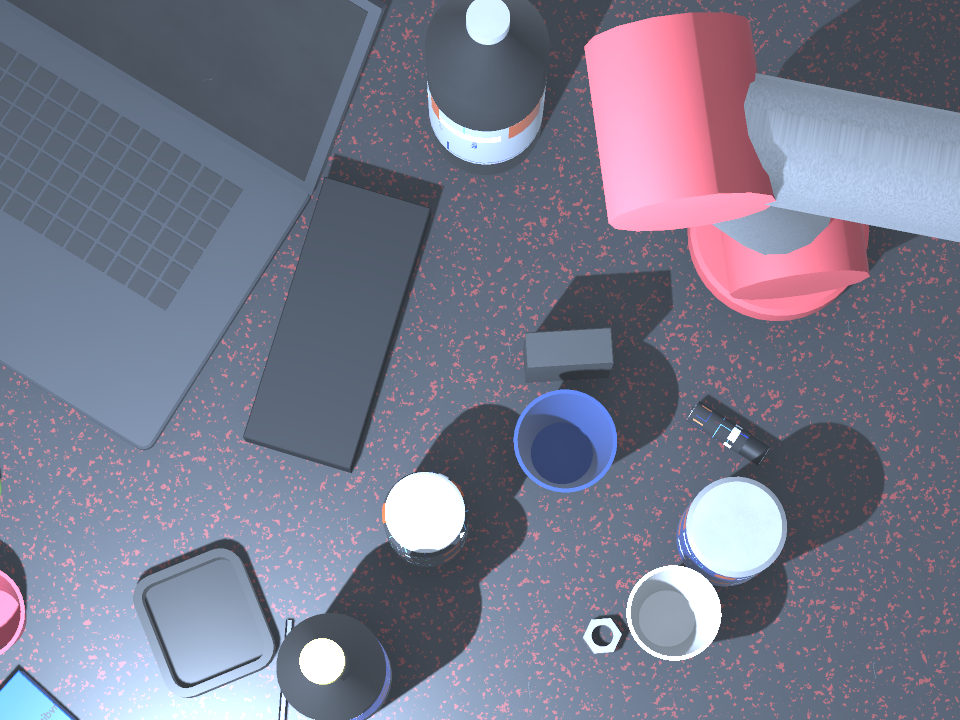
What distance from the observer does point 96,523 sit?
2.222m

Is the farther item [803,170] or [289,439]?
[289,439]

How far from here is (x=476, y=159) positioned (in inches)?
86.89

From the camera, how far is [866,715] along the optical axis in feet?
7.228

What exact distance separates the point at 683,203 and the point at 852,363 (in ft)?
1.681

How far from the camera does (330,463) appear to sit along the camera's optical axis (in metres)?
2.199

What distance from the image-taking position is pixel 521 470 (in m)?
2.229

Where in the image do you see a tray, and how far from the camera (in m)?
(204, 623), 2.208 m

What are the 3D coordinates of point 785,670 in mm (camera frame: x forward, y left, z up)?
(2208, -233, -237)

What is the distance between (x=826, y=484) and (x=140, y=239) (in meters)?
0.563

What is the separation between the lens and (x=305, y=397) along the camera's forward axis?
7.233ft

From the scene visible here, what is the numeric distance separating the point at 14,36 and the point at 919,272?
0.730 meters

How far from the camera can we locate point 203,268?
7.343 ft

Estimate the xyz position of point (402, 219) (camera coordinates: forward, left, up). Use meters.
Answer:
(2.224, 0.060, 0.108)

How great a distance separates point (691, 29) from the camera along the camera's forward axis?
1.763 m

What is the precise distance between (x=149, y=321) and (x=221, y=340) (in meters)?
0.057

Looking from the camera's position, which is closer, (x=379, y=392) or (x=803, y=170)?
(x=803, y=170)
